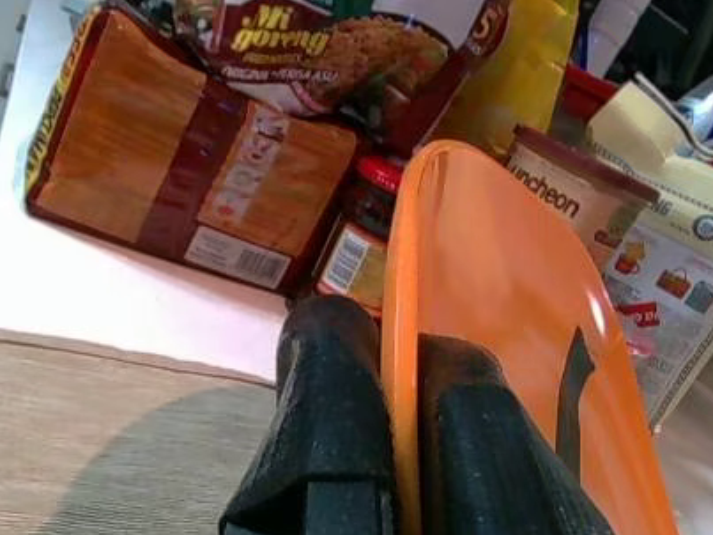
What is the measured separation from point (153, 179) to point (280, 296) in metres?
0.11

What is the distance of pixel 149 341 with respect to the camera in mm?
337

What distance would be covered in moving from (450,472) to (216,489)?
212 millimetres

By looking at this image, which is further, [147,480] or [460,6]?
[460,6]

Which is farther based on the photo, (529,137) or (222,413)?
(529,137)

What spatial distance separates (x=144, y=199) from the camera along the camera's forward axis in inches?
16.26

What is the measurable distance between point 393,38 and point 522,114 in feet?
0.41

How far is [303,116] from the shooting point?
1.419 feet

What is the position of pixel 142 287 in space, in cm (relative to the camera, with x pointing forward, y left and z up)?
(38.7, 11.7, -1.2)

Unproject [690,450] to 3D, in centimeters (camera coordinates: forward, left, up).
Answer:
(55.3, -25.8, -14.2)

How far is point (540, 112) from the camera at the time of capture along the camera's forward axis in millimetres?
498

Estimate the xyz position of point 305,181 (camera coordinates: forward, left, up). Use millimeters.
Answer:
(437, 31, 51)

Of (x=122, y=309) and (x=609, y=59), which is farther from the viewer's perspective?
(x=609, y=59)

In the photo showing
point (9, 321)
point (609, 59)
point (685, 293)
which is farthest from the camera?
point (609, 59)

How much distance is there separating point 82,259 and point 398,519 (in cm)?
35.4

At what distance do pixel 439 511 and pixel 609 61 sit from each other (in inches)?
28.44

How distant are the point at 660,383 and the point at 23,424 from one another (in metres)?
0.43

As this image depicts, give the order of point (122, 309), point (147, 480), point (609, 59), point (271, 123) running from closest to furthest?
point (147, 480), point (122, 309), point (271, 123), point (609, 59)

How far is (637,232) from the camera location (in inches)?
19.88

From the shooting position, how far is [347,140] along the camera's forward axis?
437 millimetres

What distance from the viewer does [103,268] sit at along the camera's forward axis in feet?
1.27

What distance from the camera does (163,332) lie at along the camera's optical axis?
13.91 inches

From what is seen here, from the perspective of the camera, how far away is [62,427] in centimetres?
25.1
